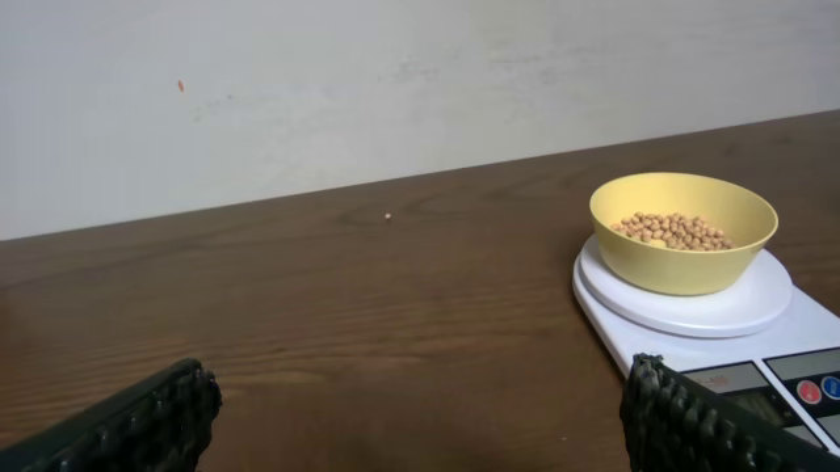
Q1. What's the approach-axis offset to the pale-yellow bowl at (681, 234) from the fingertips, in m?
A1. ~0.231 m

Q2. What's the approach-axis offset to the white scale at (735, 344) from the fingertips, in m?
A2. ~0.143 m

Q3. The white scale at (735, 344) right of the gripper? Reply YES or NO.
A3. YES

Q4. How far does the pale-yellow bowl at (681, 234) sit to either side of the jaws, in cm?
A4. right: 20.4 cm

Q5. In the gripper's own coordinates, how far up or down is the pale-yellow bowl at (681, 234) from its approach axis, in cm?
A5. down: 7.3 cm

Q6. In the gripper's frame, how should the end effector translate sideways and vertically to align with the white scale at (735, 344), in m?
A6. right: 0.201 m, down: 0.109 m

